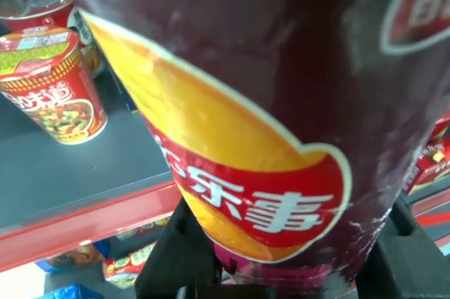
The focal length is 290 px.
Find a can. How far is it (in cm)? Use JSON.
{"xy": [30, 64], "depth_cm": 25.9}
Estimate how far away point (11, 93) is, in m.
0.263
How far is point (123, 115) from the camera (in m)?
0.357
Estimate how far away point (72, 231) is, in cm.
27.7
